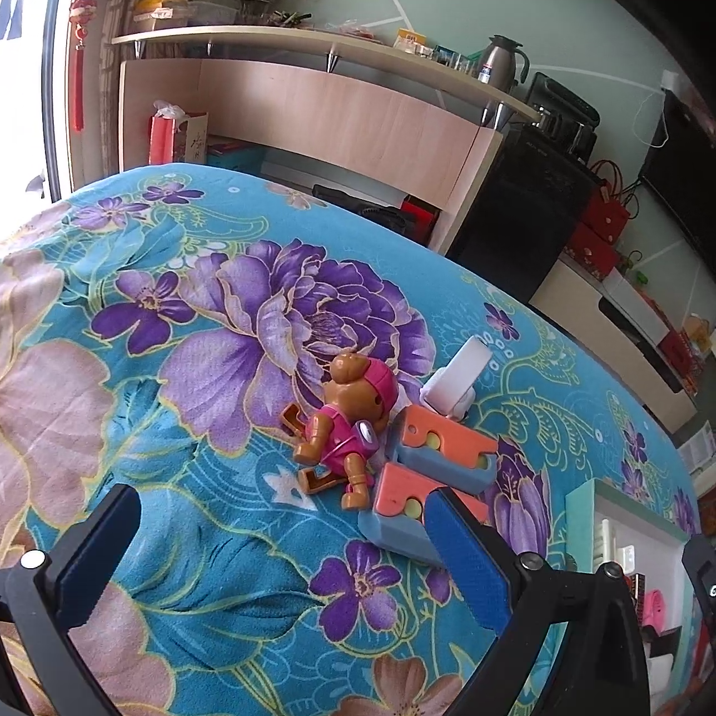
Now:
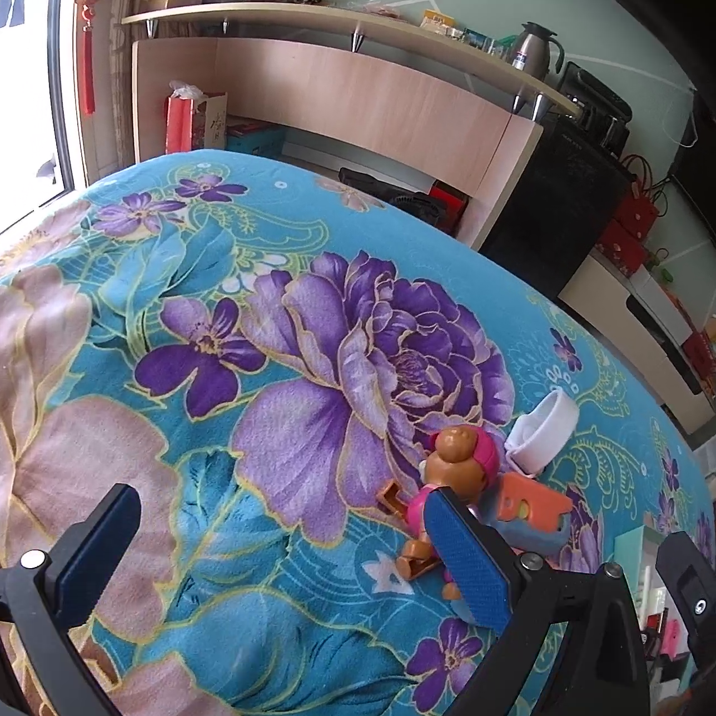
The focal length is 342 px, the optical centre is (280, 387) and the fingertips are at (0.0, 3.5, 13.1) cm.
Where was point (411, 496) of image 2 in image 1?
[308, 417]
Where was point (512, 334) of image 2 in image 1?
[438, 305]
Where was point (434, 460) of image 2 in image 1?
[330, 384]
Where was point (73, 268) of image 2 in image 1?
[53, 252]
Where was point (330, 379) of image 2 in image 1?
[248, 330]
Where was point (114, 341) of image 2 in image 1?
[78, 300]
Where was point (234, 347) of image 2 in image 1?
[171, 305]
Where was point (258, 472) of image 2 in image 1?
[178, 394]
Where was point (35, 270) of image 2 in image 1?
[22, 253]
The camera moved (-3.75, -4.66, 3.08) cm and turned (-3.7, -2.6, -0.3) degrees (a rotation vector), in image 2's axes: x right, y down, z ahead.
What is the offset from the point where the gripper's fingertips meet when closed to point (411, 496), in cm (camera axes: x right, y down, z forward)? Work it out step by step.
Match in image 1: (308, 417)
Lens distortion: too large to triangulate
Depth by eye ≈ 15.5 cm
Right of the camera ≈ 6.5 cm
Down from the camera ≈ 5.4 cm
Offset = (right, down, depth) − fingertips = (6.5, 5.4, 15.5) − (0.0, 3.5, 13.1) = (6.5, 1.9, 2.4) cm
Between the fingers? no
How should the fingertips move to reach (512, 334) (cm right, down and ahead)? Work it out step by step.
Match in image 1: (438, 305)
Lens distortion: large, but it mostly cancels out here
Without the rotation = (438, 305) rotated by (3.7, 2.6, 0.3) degrees = (461, 280)
Parallax in y = 280 − 334 = -54 px
Pixels from centre = 280 − 387 = -107 px
Depth = (focal length × move down − pixels from centre × move ahead) / parallax = (342 × (-4.66) − (-107) × 3.08) / (-54) = (-1593.72 − (-329.56)) / (-54) = -1264.16 / (-54) = 23.4 cm
Right of the camera ≈ 19.3 cm
Down from the camera ≈ -4.3 cm
Offset = (right, down, depth) − fingertips = (19.3, -4.3, 23.4) − (0.0, 3.5, 13.1) = (19.3, -7.8, 10.3) cm
Between the fingers? no
